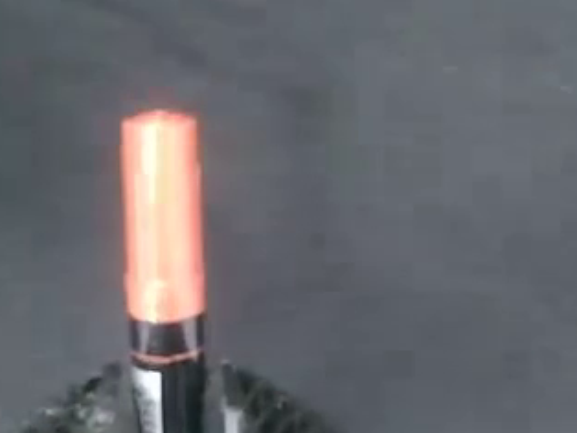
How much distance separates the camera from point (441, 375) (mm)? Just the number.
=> 154
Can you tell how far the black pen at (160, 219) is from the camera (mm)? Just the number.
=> 116
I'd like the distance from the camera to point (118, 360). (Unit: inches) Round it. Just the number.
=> 6
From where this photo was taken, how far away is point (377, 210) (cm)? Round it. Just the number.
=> 15
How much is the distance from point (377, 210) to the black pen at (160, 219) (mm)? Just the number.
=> 44
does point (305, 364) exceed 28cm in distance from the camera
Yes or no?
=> no
